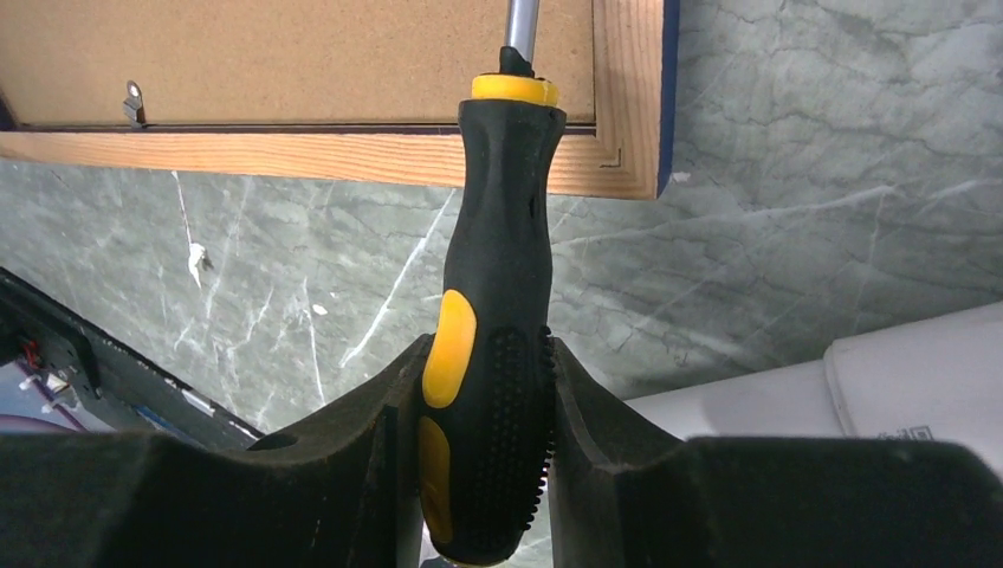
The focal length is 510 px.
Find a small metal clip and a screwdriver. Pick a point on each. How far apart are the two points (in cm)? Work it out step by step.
Small metal clip: pixel (134, 111), depth ≈ 20.7 cm
Screwdriver: pixel (485, 420), depth ≈ 10.6 cm
Offset across the image ≈ 17.8 cm
Depth offset = 20.7 − 10.6 = 10.1 cm
Distance = √(offset across the image² + depth offset²) = √(17.8² + 10.1²) = 20.5 cm
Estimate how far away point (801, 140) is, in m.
0.120
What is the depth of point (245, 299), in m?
0.262
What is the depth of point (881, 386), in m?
0.112
